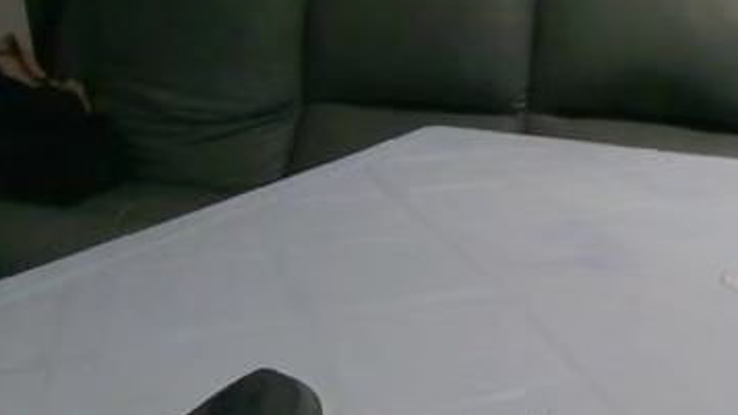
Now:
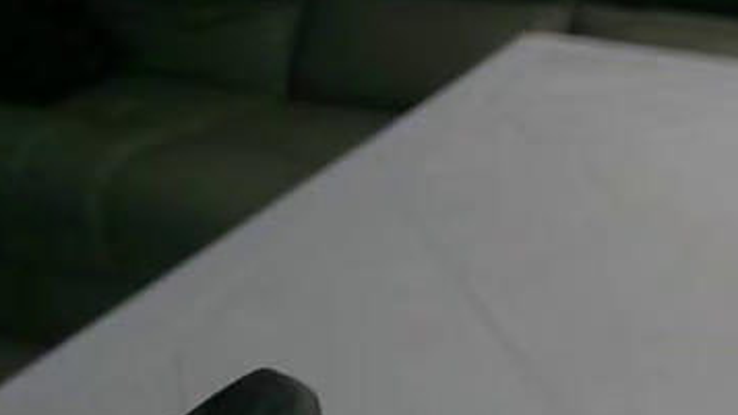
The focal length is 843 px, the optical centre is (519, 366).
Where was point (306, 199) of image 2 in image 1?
[188, 214]
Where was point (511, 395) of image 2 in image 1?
[267, 305]
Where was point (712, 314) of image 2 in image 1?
[442, 274]
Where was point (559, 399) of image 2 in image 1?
[299, 308]
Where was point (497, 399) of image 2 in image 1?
[257, 307]
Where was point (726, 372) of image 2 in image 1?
[428, 300]
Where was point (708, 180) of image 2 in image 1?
[505, 209]
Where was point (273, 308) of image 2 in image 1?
[131, 264]
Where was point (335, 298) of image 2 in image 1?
[177, 261]
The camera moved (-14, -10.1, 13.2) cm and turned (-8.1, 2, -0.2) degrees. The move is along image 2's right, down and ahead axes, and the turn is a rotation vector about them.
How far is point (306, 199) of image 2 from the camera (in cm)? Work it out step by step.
Match in image 1: (188, 214)
Lens distortion: small
Corrected for the turn = (188, 214) rotated by (8.1, -2, 0.2) degrees = (141, 82)
Disparity in x = 141 - 306 = -165 px
Pixels from centre = 141 - 519 = -378 px
Depth = (focal length × move right - pixels from centre × move ahead) / disparity = (843 × (-14) - (-378) × 13.2) / (-165) = (-11802 - (-4989.6)) / (-165) = -6812.4 / (-165) = 41.3 cm
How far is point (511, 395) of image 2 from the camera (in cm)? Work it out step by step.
Match in image 1: (267, 305)
Lens distortion: small
Corrected for the turn = (267, 305) rotated by (8.1, -2, 0.2) degrees = (229, 181)
Disparity in x = 229 - 511 = -282 px
Pixels from centre = 229 - 519 = -290 px
Depth = (focal length × move right - pixels from centre × move ahead) / disparity = (843 × (-14) - (-290) × 13.2) / (-282) = (-11802 - (-3828)) / (-282) = -7974 / (-282) = 28.3 cm
